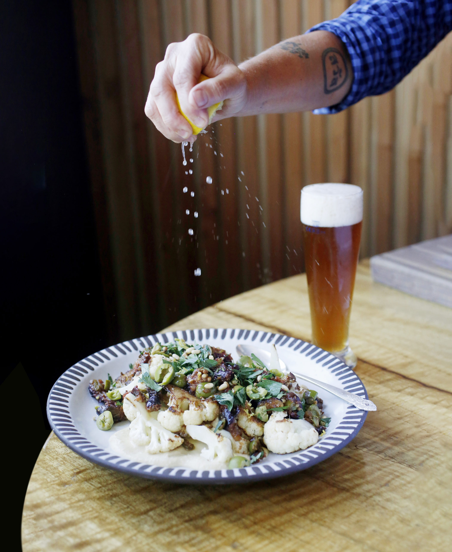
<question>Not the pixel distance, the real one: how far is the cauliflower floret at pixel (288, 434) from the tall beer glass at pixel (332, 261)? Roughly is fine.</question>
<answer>Close to 23cm.</answer>
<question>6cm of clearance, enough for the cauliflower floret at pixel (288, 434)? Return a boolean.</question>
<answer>true</answer>
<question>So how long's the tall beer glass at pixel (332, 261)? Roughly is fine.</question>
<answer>I make the tall beer glass at pixel (332, 261) about 17cm.</answer>
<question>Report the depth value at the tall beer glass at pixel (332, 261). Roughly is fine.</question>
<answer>About 85cm from the camera.</answer>
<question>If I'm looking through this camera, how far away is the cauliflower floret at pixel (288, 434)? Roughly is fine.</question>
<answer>Looks like 67cm.</answer>
